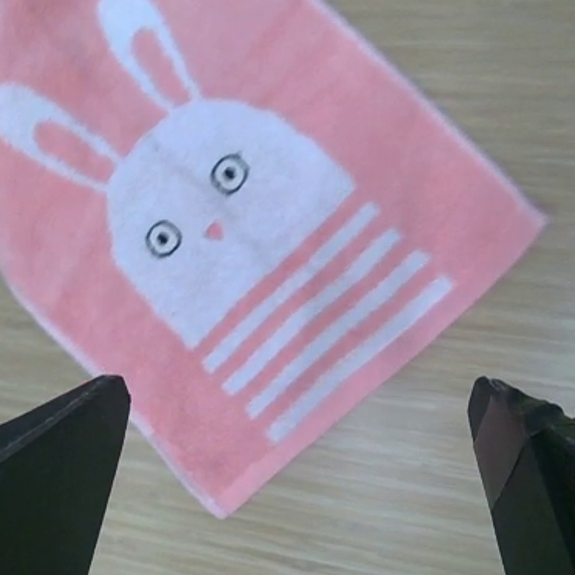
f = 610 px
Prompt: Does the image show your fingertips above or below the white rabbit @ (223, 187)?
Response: below

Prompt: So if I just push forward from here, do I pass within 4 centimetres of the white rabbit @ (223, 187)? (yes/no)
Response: no

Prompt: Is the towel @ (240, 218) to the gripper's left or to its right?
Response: left

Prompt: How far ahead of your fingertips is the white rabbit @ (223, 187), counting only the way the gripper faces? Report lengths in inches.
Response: 7.4 inches

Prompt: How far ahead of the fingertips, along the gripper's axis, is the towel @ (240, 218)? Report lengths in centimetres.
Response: 17.3 centimetres

